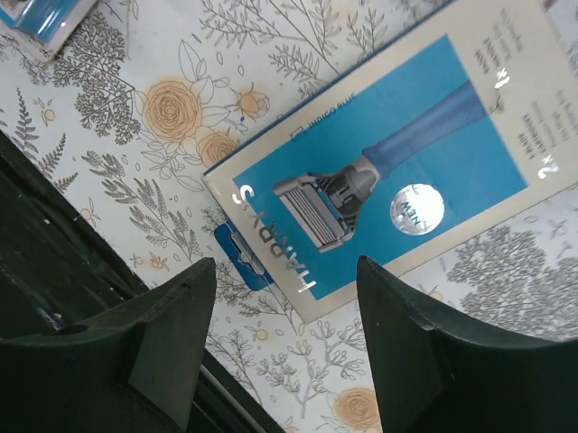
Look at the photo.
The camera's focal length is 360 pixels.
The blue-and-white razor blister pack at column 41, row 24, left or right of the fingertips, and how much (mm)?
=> 151 millimetres left
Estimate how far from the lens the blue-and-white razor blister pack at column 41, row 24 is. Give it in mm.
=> 214 millimetres
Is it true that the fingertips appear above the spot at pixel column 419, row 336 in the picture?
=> yes
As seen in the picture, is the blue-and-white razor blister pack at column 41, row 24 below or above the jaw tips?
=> above
